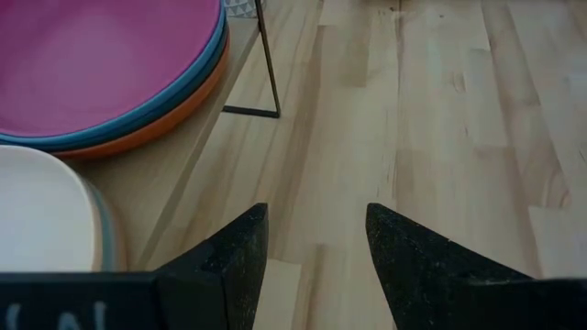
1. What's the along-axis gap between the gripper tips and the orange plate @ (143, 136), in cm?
9.0 centimetres more.
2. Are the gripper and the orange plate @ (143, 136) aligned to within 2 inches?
No.
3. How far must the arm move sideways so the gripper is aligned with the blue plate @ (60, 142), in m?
Roughly 0.146 metres to the left.
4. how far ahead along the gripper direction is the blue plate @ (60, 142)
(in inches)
It's 2.6 inches.
